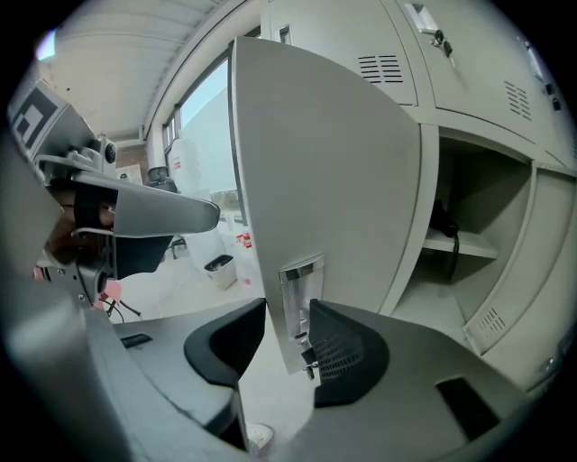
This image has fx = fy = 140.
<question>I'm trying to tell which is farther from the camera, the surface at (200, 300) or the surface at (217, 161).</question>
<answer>the surface at (217, 161)</answer>
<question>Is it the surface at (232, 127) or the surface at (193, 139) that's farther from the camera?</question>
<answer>the surface at (193, 139)</answer>
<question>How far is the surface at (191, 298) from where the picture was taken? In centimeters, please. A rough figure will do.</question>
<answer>roughly 97 centimeters</answer>
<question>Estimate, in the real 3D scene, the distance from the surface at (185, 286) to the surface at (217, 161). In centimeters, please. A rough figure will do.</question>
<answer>roughly 142 centimeters</answer>
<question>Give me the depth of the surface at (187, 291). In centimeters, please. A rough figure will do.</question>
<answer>roughly 104 centimeters</answer>
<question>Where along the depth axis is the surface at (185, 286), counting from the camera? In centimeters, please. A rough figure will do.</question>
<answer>roughly 109 centimeters</answer>
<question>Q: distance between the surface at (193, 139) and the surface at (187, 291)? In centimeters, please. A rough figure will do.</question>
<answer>roughly 204 centimeters</answer>
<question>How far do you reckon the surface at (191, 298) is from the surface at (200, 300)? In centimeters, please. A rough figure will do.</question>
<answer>roughly 11 centimeters</answer>
